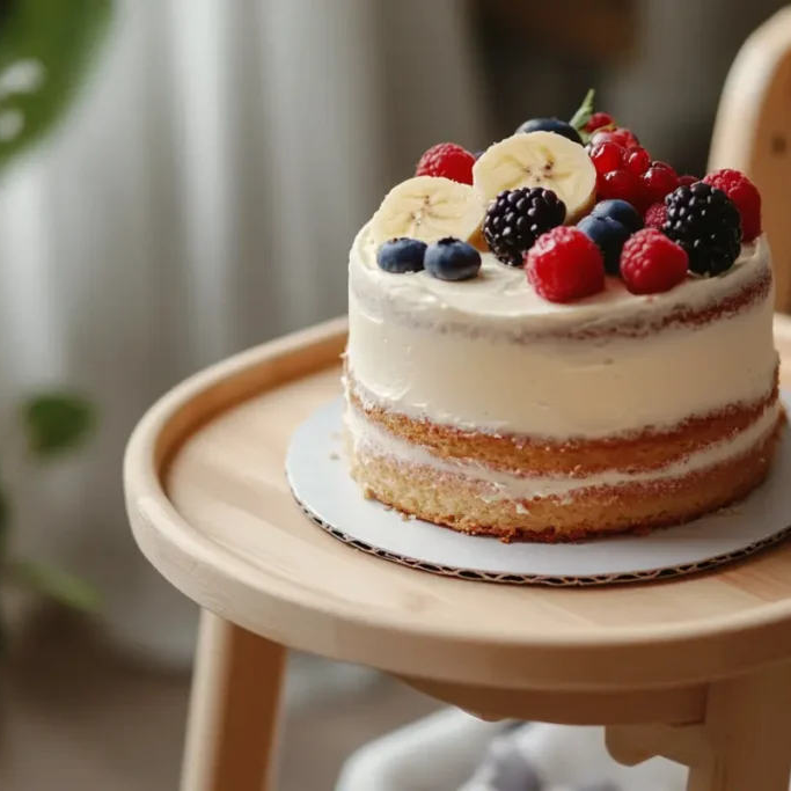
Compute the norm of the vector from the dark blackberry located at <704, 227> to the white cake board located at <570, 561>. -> Just about 9.9 cm.
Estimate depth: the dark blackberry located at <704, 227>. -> Somewhere near 64.8 cm.
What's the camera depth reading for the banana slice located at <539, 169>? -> Roughly 67.5 cm.
